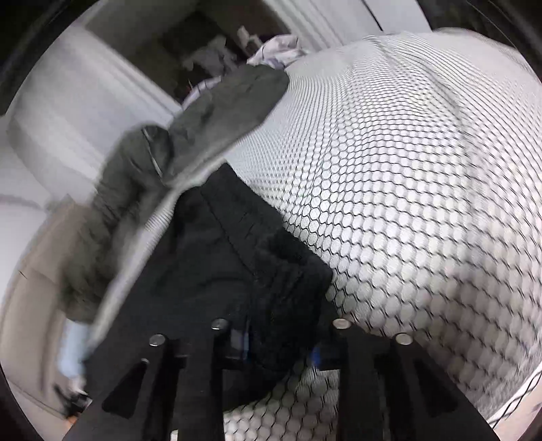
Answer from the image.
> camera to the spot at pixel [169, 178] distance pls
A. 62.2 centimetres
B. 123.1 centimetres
A. 62.2 centimetres
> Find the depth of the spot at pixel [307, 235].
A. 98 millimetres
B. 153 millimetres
B. 153 millimetres
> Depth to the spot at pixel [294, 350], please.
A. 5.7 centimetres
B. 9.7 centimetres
B. 9.7 centimetres
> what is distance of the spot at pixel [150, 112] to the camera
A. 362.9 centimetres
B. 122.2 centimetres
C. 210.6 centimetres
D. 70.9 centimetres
B. 122.2 centimetres
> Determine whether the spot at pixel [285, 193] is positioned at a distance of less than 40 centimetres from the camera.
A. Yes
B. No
A. Yes
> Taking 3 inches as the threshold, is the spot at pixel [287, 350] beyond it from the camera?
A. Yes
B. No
A. Yes
